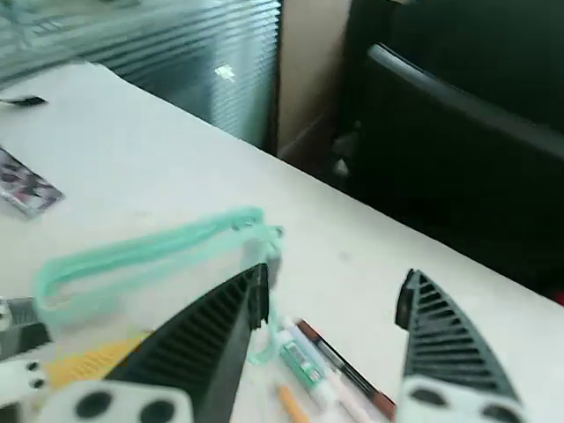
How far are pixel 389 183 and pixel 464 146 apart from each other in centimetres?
17.2

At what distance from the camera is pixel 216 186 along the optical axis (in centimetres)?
54.4

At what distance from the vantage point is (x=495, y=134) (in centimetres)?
44.0

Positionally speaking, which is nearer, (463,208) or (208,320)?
(208,320)

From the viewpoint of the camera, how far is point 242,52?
115.2cm

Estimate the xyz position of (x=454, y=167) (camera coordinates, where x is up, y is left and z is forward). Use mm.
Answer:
(58, -214, 524)

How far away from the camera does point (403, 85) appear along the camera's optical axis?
47.6 cm

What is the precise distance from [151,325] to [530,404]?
0.385 m

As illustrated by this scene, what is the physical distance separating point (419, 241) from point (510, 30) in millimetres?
299

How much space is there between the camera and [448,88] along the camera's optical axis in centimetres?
45.1

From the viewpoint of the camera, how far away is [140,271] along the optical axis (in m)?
0.431

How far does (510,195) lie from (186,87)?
816 mm

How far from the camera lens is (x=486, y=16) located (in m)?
0.526

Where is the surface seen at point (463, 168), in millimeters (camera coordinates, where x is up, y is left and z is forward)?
(56, -222, 516)

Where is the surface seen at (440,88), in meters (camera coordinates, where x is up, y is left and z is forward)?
(0.139, -0.169, 0.451)

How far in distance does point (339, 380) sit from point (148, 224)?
0.280 meters

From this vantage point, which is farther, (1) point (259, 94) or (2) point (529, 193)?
(1) point (259, 94)

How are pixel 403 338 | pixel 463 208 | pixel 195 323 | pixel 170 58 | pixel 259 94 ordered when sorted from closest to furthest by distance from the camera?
1. pixel 195 323
2. pixel 403 338
3. pixel 463 208
4. pixel 170 58
5. pixel 259 94

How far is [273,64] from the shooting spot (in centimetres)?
127.7

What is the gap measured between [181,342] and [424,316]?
6.2 cm

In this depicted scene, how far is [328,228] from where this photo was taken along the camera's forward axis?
1.701ft

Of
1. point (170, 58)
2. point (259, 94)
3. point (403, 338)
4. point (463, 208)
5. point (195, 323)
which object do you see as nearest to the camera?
point (195, 323)
